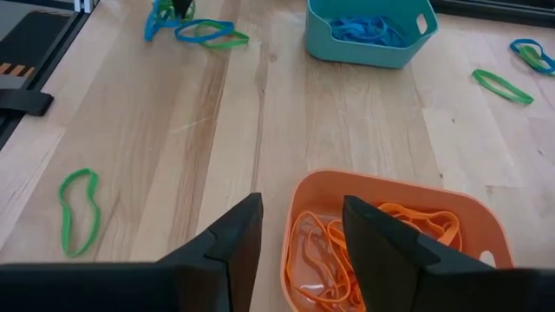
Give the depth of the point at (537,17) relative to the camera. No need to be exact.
18 inches

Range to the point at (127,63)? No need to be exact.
13 inches

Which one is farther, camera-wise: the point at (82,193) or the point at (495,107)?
the point at (495,107)

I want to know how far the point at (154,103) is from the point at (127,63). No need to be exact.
3 inches

